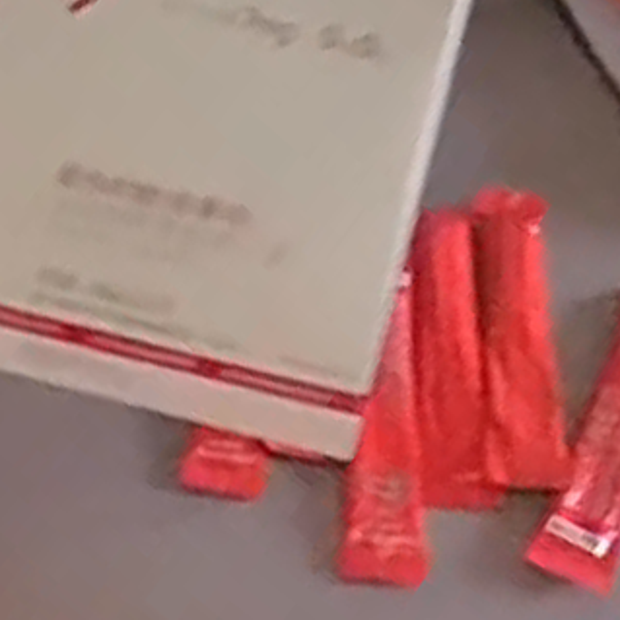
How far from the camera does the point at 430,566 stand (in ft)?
1.62

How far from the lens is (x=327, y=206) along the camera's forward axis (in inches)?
14.14

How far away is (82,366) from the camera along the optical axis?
0.37 m

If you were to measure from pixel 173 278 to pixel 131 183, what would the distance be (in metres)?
0.03

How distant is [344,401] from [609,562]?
6.72 inches

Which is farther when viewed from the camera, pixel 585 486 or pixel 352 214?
pixel 585 486

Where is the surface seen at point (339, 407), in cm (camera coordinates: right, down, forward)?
(0.8, 2.6, 37.3)

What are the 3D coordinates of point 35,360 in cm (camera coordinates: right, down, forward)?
(-7.4, 1.4, 37.3)

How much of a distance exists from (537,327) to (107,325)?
0.24 m

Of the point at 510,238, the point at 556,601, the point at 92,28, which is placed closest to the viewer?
the point at 92,28

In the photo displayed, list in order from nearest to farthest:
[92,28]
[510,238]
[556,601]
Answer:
[92,28], [556,601], [510,238]

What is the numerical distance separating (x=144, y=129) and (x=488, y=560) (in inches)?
8.77

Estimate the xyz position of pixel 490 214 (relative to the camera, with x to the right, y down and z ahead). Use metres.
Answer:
(0.078, -0.041, 0.601)

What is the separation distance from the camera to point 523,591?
0.49 meters

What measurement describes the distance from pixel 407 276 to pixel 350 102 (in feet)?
0.69

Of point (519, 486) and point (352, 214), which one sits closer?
point (352, 214)

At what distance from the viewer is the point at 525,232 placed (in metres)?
0.59

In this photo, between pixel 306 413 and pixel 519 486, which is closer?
pixel 306 413

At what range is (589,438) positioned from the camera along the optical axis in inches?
20.80

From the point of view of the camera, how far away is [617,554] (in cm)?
50.0

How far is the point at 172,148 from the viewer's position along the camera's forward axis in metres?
0.36

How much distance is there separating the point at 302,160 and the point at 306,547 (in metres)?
0.18

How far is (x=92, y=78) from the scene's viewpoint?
352 millimetres
